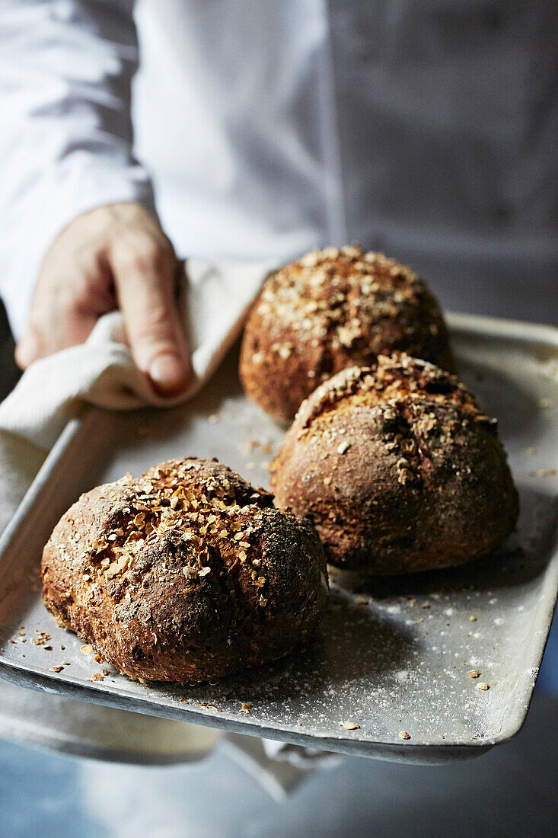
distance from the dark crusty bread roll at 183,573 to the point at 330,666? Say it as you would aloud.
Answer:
Three inches
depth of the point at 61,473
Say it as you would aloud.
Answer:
Twenty-five inches
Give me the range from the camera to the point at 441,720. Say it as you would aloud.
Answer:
Twenty-one inches
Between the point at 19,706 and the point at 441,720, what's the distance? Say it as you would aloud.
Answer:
Seven inches
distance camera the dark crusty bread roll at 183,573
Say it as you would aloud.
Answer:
Twenty inches
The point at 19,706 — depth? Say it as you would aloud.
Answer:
Twenty-one inches
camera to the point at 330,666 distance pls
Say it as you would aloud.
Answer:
Twenty-one inches
